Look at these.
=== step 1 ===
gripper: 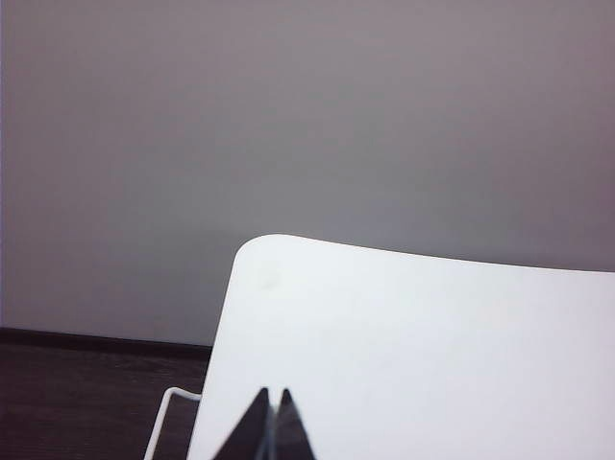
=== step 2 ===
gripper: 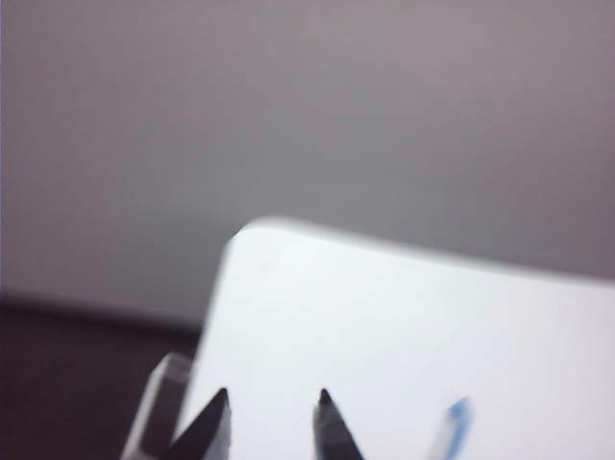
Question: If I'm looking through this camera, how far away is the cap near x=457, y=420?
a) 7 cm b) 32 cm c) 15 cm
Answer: b

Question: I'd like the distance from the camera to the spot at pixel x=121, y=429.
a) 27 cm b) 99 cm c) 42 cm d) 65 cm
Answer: b

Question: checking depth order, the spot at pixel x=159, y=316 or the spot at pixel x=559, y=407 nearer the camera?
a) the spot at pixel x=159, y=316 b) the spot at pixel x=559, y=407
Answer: b

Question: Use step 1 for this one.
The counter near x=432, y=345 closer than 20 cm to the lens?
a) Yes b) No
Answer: b

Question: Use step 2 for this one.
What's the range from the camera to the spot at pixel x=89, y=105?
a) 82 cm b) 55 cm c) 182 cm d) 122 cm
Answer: a

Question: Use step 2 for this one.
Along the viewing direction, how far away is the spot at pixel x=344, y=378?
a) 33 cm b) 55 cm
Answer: a

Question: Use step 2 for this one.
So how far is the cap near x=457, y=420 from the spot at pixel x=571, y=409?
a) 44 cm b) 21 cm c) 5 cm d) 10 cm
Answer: d

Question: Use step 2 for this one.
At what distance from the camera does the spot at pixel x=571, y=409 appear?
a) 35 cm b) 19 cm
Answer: a

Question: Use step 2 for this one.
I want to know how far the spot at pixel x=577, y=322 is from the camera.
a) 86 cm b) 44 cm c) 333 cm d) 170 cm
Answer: b

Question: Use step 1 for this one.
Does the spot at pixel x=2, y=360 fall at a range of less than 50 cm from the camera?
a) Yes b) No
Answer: b

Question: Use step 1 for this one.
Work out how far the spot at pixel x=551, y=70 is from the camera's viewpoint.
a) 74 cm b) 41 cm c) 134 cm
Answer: a

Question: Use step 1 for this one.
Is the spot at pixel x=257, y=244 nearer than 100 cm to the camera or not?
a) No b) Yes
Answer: b

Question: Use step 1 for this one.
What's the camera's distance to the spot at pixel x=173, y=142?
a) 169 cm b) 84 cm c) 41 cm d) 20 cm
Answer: b

